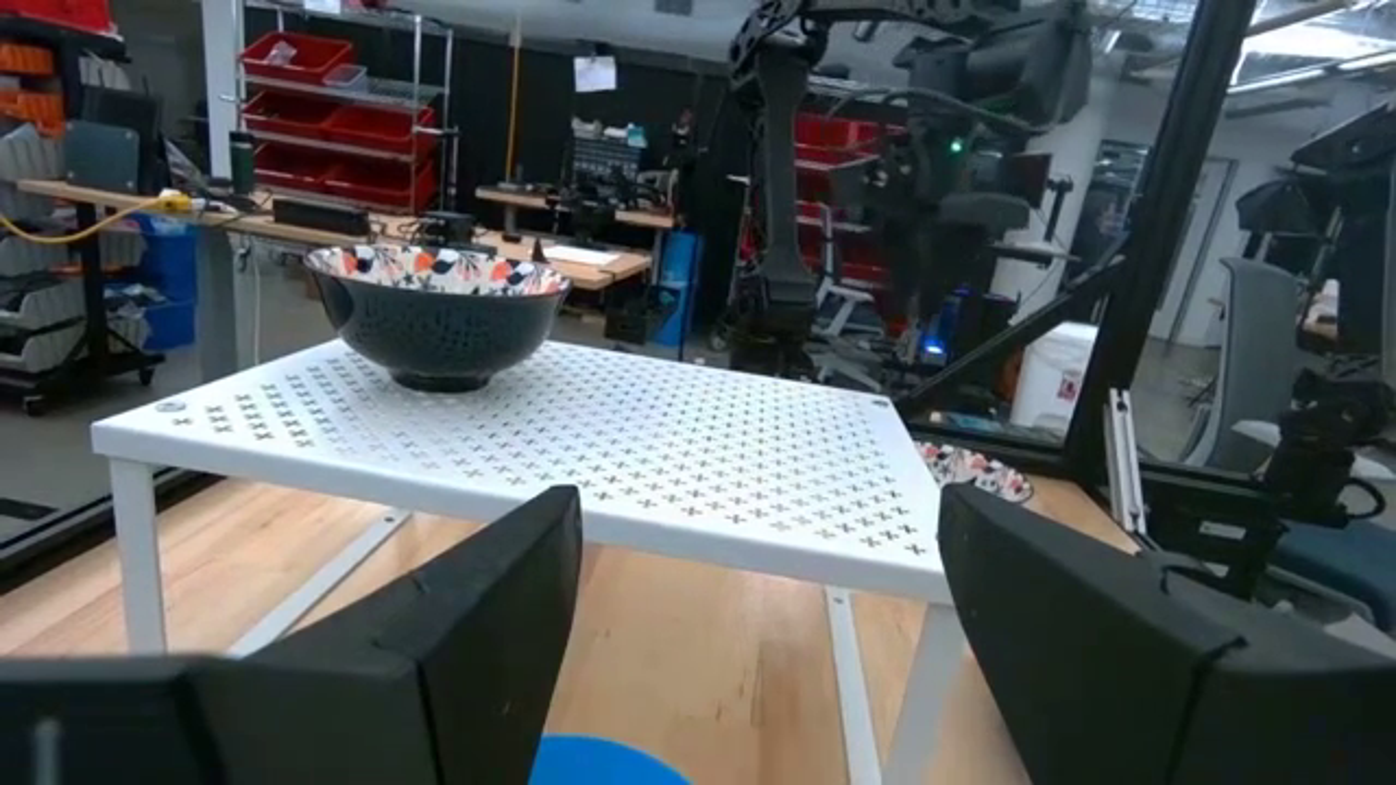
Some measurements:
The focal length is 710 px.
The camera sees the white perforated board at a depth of 29.1 cm.
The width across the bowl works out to 9.7 cm.
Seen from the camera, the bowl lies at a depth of 29.1 cm.
